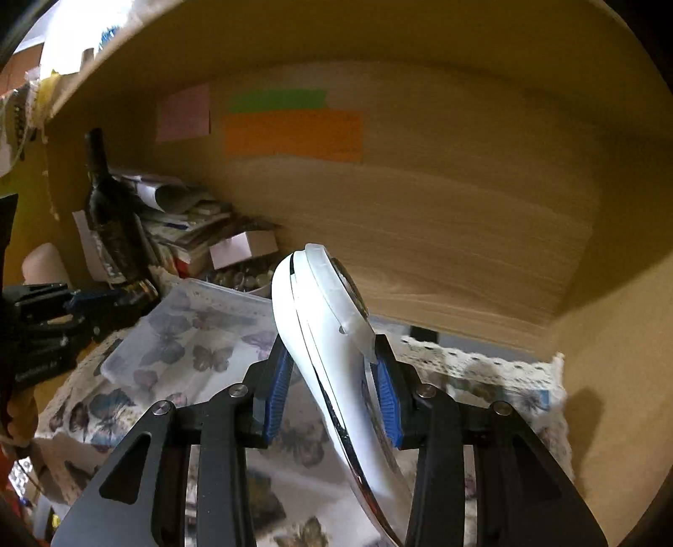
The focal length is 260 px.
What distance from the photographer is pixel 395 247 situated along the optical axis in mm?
322

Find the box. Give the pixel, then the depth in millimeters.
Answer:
[189,328], 311 millimeters

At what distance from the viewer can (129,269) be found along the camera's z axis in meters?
0.28

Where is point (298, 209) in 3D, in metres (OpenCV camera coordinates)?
(-0.043, -0.094, 0.343)

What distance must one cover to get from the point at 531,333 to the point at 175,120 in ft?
2.19

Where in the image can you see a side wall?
[623, 337]

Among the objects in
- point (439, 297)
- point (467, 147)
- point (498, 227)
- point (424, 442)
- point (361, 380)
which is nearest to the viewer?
point (424, 442)

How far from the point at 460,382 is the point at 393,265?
174 mm

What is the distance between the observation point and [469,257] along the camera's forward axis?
0.29m

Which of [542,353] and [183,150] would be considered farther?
[183,150]

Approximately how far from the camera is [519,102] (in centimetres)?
16.9

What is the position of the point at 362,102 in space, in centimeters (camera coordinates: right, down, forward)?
(3.7, -19.6, 23.9)

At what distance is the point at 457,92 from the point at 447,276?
8.92 inches

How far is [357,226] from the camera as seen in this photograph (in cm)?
32.6

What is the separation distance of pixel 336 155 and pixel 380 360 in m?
0.26

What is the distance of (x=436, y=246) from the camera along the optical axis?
300 mm

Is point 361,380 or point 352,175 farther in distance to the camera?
point 352,175

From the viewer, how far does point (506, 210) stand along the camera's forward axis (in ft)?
0.79

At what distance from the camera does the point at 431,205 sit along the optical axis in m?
0.28
